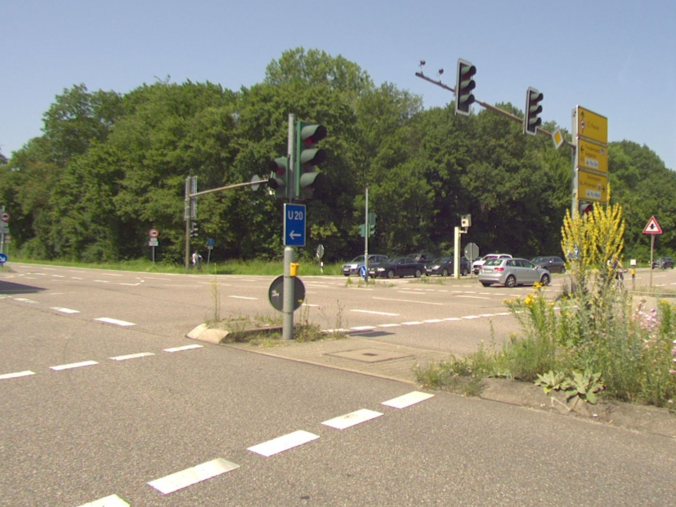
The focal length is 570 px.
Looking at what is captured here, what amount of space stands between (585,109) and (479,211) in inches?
1809

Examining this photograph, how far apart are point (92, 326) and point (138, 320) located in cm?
102

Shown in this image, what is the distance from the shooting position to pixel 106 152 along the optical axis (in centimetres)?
5906

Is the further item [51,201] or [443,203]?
[51,201]

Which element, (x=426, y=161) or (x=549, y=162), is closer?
(x=426, y=161)

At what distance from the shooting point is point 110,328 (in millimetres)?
10642

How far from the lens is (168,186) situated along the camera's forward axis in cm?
5779

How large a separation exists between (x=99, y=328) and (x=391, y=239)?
48343 mm

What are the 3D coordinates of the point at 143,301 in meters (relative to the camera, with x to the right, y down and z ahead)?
(-5.33, 1.28, 16.56)

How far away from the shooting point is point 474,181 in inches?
2298

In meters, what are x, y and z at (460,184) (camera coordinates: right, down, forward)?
(12.65, -6.81, 56.71)

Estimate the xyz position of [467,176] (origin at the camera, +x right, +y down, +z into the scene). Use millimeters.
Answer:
(13477, -7773, 57162)

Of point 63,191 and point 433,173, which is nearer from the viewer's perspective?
point 433,173

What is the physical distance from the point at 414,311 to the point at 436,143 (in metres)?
45.5

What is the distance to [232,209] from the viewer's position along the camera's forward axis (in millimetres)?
53086

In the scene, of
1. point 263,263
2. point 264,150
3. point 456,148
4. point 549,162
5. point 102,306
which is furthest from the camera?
point 549,162

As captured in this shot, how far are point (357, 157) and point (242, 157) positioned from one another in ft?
49.5

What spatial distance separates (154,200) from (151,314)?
39.1 metres

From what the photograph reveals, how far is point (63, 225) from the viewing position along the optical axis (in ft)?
239

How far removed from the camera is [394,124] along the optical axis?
52.8 metres

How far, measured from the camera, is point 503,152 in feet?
200

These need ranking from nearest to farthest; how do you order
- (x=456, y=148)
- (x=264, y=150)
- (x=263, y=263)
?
(x=263, y=263), (x=264, y=150), (x=456, y=148)

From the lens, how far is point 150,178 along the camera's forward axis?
54534 millimetres
